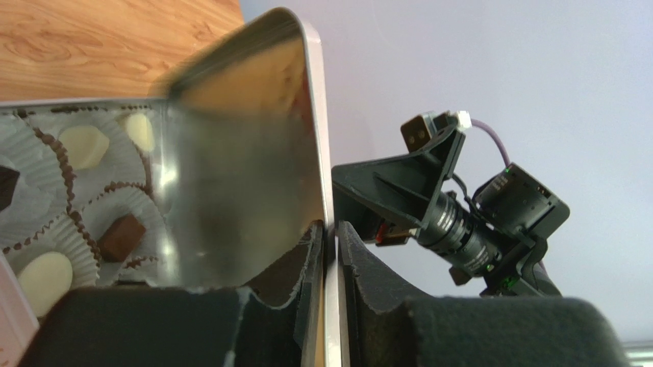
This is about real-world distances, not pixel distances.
The Euclidean distance from the point at (137, 61) to the point at (136, 157) measures 0.125m.
Seen from the camera, the paper cups located at (23, 157) lie at a depth of 0.193m.
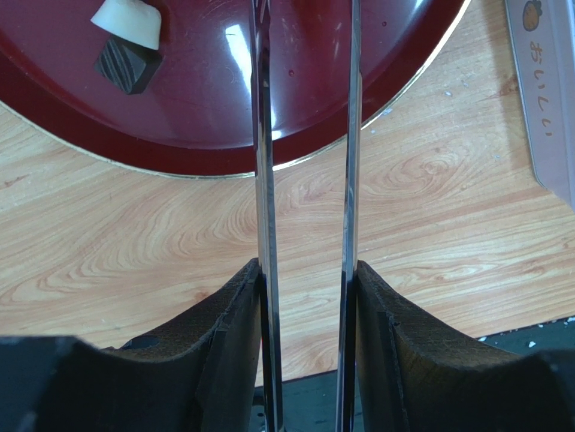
The Euclidean distance from the tin located at (547, 99) to the plate located at (191, 117) measures 0.200m.
Seen from the camera, the point at (299, 96) lies at a depth of 0.231m.
